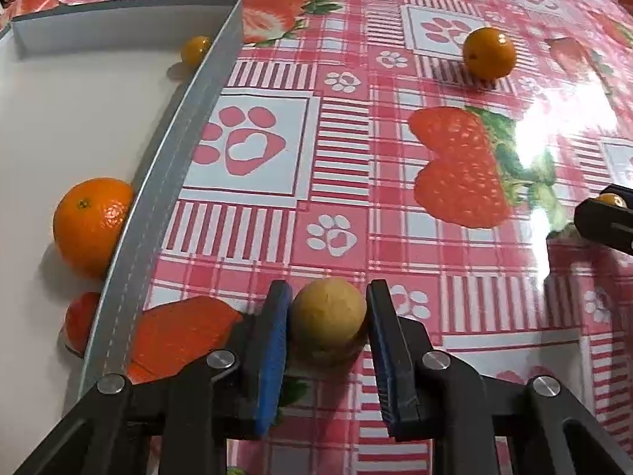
Operator: How wide does the tan round fruit at (x=327, y=311) measure?
(1) 10 millimetres
(2) 22 millimetres
Robot: 2
Operator: distance from camera to the large orange at (x=91, y=212)?
(1) 53 millimetres
(2) 213 millimetres
(3) 106 millimetres
Robot: 3
Operator: How much distance separates the camera from the tan round fruit at (x=327, y=311)?
(1) 34 millimetres
(2) 71 millimetres
(3) 102 millimetres
(4) 49 millimetres
Robot: 3
